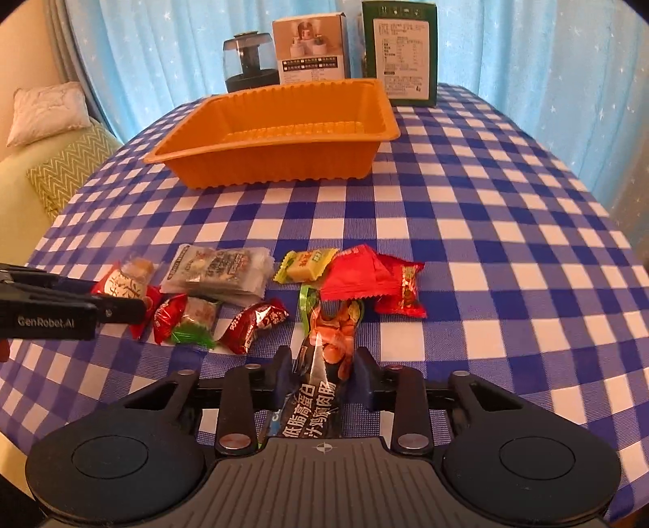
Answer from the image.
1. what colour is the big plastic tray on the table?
the tray is orange.
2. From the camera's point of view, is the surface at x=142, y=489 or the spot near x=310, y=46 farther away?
spot near x=310, y=46
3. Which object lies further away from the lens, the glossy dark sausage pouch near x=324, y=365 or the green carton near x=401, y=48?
green carton
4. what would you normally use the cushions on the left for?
resting or leaning on
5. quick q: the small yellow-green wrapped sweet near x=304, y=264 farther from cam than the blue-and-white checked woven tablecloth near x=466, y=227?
No
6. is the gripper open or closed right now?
it's open
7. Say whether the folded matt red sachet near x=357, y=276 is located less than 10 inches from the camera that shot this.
Yes
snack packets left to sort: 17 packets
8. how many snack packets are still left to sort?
17 packets
